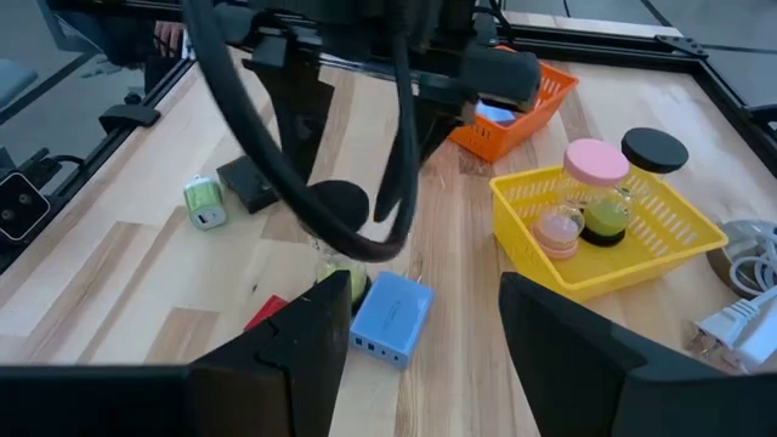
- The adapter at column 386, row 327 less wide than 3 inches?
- yes
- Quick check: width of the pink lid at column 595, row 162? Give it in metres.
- around 0.042 metres
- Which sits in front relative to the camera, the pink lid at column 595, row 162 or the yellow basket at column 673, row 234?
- the pink lid
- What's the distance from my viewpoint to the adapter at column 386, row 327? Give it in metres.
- around 0.268 metres
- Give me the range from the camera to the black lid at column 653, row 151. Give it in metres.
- around 0.294 metres
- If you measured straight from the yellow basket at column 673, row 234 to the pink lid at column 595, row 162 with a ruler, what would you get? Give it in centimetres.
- around 11.9 centimetres
